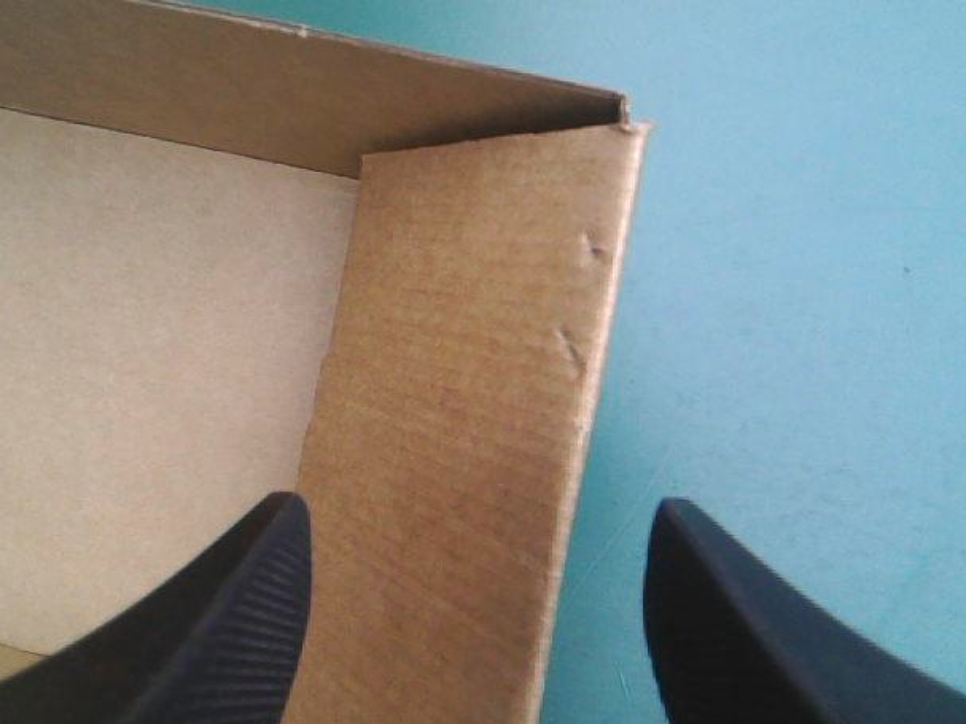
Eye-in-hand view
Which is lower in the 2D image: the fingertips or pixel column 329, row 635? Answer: pixel column 329, row 635
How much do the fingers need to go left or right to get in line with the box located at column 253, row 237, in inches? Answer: left: 2.9 in
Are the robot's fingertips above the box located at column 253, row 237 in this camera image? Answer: no
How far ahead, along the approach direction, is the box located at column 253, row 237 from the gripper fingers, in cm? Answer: 15.7 cm
